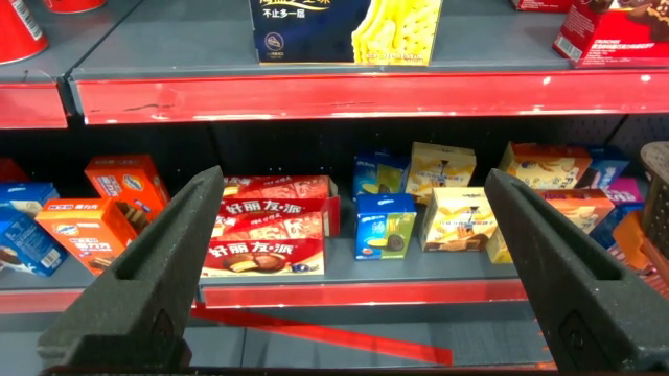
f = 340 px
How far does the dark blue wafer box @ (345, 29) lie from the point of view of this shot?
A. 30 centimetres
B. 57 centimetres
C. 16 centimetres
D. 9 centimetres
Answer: A. 30 centimetres
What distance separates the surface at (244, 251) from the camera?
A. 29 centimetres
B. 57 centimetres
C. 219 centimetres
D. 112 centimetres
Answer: B. 57 centimetres
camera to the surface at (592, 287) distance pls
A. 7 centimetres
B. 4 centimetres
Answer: A. 7 centimetres
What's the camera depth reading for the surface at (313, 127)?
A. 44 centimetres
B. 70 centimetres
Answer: B. 70 centimetres
